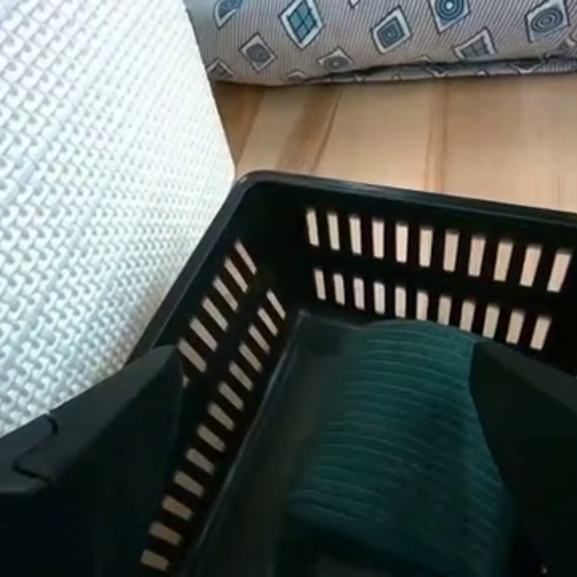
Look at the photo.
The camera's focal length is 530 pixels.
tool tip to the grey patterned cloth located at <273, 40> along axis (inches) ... 7.1
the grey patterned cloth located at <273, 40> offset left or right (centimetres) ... left: 2.0
